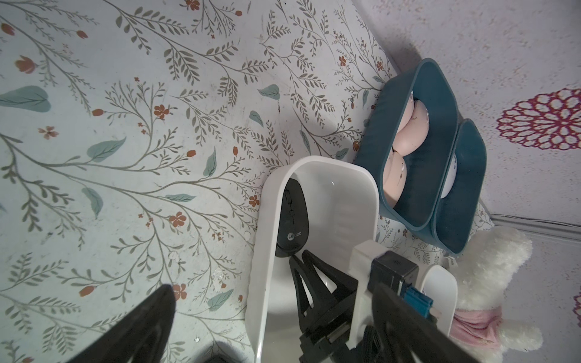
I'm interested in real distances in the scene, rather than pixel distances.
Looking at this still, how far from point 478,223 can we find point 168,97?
0.856 metres

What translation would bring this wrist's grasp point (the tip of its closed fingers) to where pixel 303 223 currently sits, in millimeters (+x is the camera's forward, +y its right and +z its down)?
(160, 33, 1)

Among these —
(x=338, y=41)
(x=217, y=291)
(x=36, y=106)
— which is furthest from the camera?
(x=338, y=41)

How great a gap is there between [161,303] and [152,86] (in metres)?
0.194

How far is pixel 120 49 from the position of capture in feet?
0.614

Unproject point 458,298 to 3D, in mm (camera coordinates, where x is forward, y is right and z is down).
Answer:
(462, 418, 253)

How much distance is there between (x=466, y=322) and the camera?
45.2 centimetres

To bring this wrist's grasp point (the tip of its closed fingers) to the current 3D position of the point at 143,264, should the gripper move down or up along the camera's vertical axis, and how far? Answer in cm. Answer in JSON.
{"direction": "down", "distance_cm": 2.9}

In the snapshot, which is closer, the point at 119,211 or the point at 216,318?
the point at 119,211

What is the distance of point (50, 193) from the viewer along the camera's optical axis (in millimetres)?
170

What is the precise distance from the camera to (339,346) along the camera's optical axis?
186mm

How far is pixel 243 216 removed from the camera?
25.2cm

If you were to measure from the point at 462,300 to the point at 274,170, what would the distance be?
1.756 feet

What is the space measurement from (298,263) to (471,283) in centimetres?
47.6

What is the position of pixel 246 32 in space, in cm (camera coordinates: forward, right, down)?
(24.2, -3.6, -16.5)

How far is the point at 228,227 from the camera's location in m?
0.243

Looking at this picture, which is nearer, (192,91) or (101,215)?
(101,215)

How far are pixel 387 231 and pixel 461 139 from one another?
0.265 meters

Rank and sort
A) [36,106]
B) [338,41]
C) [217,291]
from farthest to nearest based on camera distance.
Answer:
[338,41]
[217,291]
[36,106]

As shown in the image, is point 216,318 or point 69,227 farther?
point 216,318

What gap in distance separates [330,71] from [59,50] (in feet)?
0.992

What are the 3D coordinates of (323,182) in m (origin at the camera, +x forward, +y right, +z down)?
(0.305, 0.070, 0.004)

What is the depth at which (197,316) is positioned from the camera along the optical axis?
23.0 cm

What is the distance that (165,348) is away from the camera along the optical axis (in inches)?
8.56

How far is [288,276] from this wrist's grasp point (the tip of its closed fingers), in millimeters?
205

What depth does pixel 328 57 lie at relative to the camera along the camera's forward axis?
30.5 cm

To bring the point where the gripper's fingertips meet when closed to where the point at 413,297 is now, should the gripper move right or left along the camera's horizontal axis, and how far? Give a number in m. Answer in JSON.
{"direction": "right", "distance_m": 0.107}
